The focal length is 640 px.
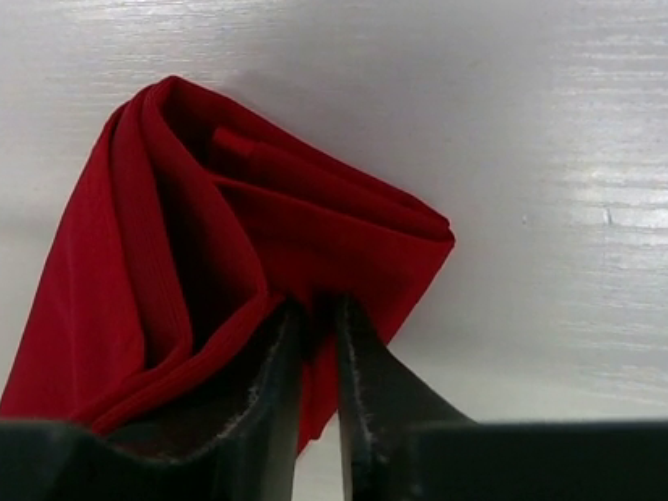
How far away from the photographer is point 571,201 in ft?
0.455

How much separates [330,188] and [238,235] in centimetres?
2.5

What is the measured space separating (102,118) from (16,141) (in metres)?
0.027

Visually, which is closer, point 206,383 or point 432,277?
point 206,383

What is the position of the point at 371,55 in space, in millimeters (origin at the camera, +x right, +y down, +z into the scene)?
(8, -42, 136)

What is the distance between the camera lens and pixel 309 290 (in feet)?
0.494

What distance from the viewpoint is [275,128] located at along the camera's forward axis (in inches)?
5.74

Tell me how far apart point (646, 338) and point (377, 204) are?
0.070 metres

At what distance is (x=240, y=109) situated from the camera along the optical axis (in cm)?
14.5

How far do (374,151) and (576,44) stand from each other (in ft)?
0.156

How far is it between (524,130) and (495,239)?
26mm

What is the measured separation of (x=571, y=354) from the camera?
6.02 inches

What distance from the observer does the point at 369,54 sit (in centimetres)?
13.6

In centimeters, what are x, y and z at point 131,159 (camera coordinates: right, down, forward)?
(-4.2, -1.9, 13.2)

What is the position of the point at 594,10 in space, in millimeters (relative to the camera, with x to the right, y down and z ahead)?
(51, -47, 123)

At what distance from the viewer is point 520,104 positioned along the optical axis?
0.133 m

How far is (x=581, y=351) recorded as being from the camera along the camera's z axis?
152mm

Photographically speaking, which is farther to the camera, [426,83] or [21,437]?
[426,83]

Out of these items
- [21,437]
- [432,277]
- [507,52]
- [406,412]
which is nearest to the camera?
[21,437]

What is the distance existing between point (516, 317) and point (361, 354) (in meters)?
0.059

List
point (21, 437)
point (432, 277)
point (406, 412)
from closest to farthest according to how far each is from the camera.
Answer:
point (21, 437) < point (406, 412) < point (432, 277)

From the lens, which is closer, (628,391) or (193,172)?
(193,172)

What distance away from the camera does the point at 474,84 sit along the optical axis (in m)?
0.134
